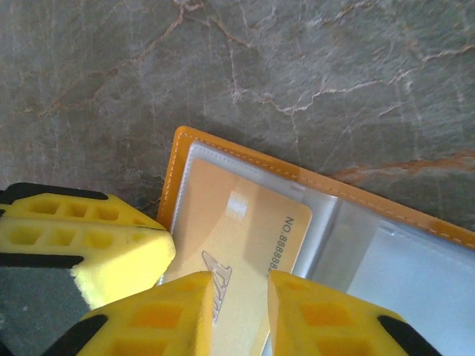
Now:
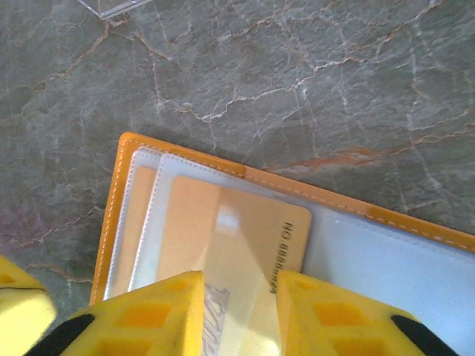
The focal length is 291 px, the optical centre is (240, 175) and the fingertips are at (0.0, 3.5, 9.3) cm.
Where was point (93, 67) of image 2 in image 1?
[166, 54]
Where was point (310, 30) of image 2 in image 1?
[422, 12]
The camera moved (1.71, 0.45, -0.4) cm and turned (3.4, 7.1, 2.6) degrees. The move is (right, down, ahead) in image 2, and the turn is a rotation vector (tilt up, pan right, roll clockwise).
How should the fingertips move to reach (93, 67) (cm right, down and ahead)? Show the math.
In image 1: (166, 54)
Lens distortion: small
Corrected for the turn = (166, 54) rotated by (-3.4, -7.1, -2.6) degrees = (123, 74)
Shift in x = 123 - 93 = 30 px
Pixels from centre = 123 - 240 = -117 px
Depth = (focal length * move right - pixels from centre * move ahead) / shift = (291 * 1.71 - (-117) * (-0.4)) / 30 = (497.61 - 46.8) / 30 = 450.81 / 30 = 15.0 cm
Right of the camera = (x - centre x) * depth / focal length = (93 - 240) * 15.0 / 291 = -7.6 cm
Down from the camera = (y - centre y) * depth / focal length = (67 - 175) * 15.0 / 291 = -5.6 cm
From the fingertips = (right, down, depth) - fingertips = (-7.6, -5.6, 15.0) - (0.0, 3.5, 9.3) = (-7.6, -9.1, 5.7) cm
Between the fingers? no
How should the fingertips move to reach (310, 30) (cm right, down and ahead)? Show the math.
In image 1: (422, 12)
Lens distortion: small
Corrected for the turn = (422, 12) rotated by (-3.4, -7.1, -2.6) degrees = (364, 37)
Shift in x = 364 - 310 = 54 px
Pixels from centre = 364 - 240 = 124 px
Depth = (focal length * move right - pixels from centre * move ahead) / shift = (291 * 1.71 - 124 * (-0.4)) / 54 = (497.61 - (-49.6)) / 54 = 547.21 / 54 = 10.1 cm
Right of the camera = (x - centre x) * depth / focal length = (310 - 240) * 10.1 / 291 = 2.4 cm
Down from the camera = (y - centre y) * depth / focal length = (30 - 175) * 10.1 / 291 = -5.0 cm
From the fingertips = (right, down, depth) - fingertips = (2.4, -5.0, 10.1) - (0.0, 3.5, 9.3) = (2.4, -8.5, 0.8) cm
Between the fingers? no
